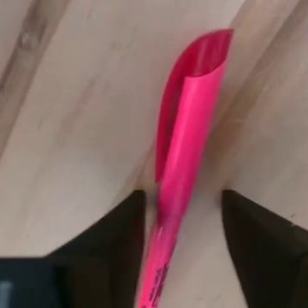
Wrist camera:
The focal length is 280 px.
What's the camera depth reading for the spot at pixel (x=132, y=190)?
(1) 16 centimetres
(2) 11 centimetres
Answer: 2
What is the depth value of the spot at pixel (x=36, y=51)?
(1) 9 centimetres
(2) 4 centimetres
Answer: 1
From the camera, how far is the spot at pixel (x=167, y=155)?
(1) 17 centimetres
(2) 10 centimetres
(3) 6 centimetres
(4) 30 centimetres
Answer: 2
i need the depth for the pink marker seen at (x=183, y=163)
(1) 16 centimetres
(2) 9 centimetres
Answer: 2
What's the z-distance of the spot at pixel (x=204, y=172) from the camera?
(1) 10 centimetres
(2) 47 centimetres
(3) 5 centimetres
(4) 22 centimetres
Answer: 1
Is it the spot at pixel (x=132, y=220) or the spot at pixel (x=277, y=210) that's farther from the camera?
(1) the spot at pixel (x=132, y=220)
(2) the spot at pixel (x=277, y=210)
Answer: 2
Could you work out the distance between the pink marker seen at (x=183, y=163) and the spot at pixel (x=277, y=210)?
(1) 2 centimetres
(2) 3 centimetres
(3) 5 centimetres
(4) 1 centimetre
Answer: 3
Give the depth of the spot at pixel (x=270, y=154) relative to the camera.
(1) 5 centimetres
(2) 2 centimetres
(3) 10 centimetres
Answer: 3
